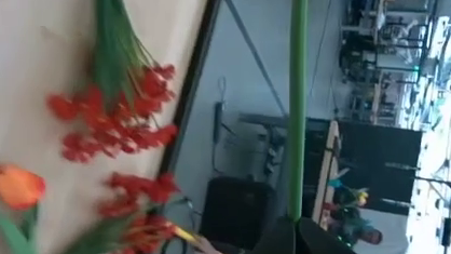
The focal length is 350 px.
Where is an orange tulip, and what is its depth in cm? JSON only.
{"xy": [17, 184], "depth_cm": 31.5}
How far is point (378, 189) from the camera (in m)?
3.74
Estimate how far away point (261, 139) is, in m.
3.17
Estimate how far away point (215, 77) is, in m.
2.41
